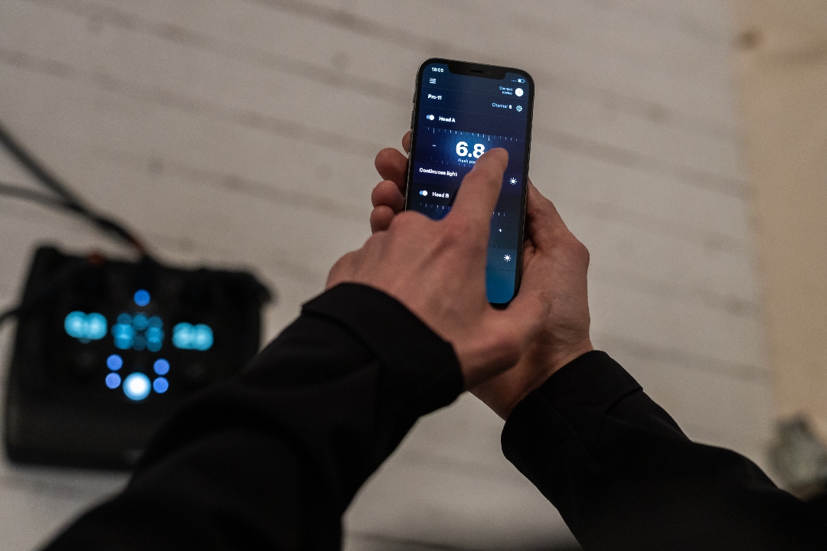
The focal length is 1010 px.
> Give an estimate of the overall length of the smartphone. Measure in metres. No need to be exact. Just the number.
0.14
> How far from the camera would you say the black sleeve cuff at pixel (570,398) is? Measure in metres. No need to be exact. Just the number.
0.57
> Do you know how wide the smartphone is? Measure in metres. No need to be exact. Just the number.
0.07
> How far do you reckon the smartphone at pixel (462,139) is from the black sleeve cuff at pixel (570,398)? Measure in metres. No need to be exact. Just the number.
0.16
